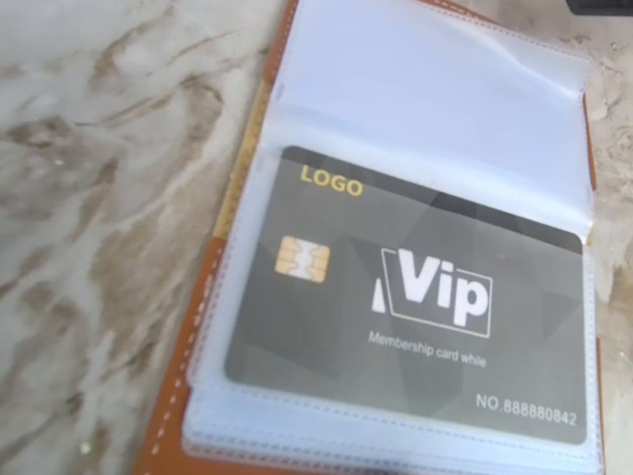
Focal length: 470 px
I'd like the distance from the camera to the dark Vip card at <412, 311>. 0.109 metres
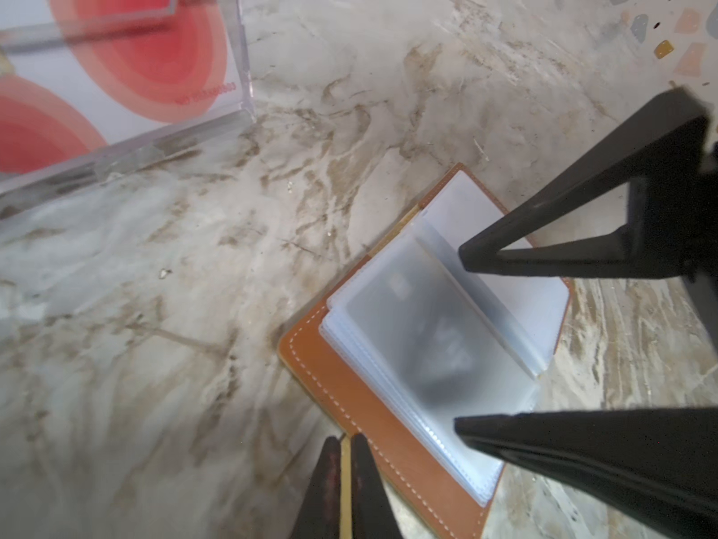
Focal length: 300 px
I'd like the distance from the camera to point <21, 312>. 0.087 metres
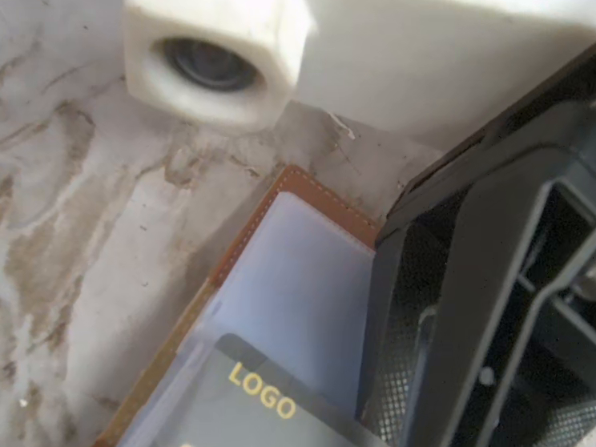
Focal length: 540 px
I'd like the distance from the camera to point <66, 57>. 0.178 metres
